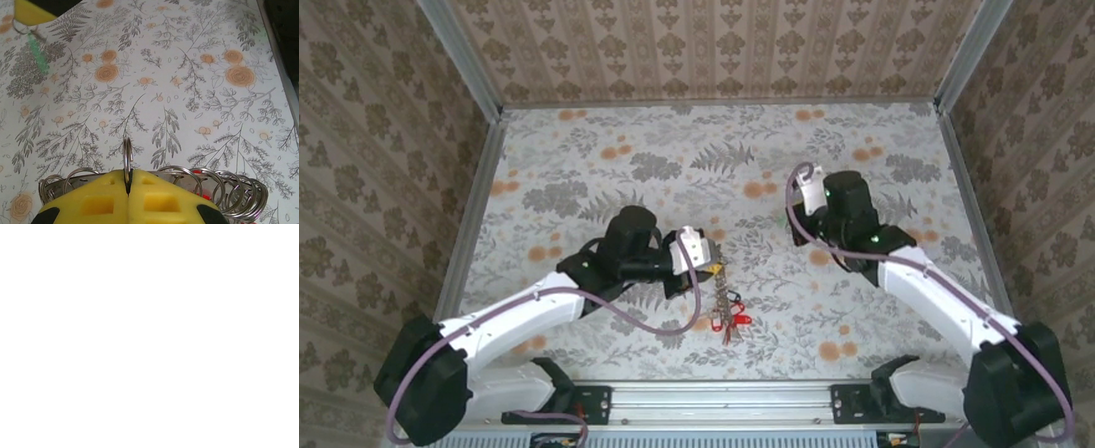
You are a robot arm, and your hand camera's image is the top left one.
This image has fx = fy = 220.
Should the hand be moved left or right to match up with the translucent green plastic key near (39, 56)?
Left.
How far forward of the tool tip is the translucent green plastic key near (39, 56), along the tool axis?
Roughly 0.344 metres.
